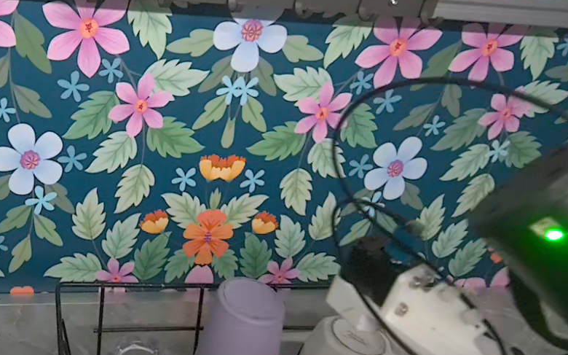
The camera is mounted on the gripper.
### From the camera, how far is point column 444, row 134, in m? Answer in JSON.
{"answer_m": 0.78}

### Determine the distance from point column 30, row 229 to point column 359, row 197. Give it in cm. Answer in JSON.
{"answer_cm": 46}

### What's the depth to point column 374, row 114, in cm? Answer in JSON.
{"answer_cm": 72}

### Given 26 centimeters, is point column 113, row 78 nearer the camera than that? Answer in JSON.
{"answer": false}

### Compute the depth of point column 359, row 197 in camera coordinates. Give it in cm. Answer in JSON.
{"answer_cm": 78}

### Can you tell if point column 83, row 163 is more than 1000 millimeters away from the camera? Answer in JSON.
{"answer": false}

